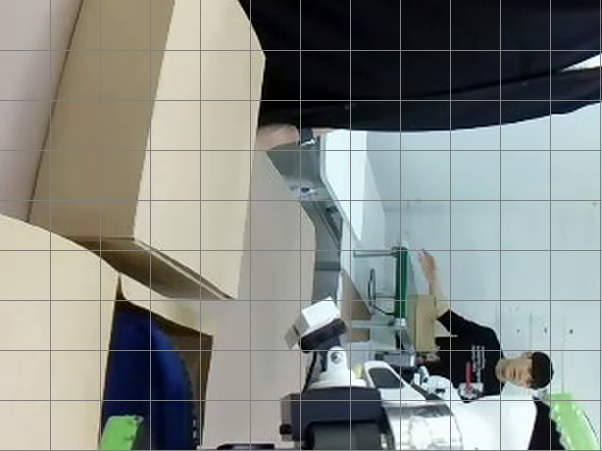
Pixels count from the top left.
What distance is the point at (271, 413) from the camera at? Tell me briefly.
About 39.4 in.

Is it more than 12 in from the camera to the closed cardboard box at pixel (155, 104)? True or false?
true

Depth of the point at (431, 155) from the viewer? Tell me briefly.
Roughly 136.7 in.

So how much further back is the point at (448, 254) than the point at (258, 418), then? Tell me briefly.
Around 109.3 in, I think.

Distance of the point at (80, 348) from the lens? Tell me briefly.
About 13.6 in.

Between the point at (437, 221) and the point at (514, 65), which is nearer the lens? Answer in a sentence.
I'd say the point at (514, 65).

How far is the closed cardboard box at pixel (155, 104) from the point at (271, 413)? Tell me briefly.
Roughly 26.9 in in a straight line.

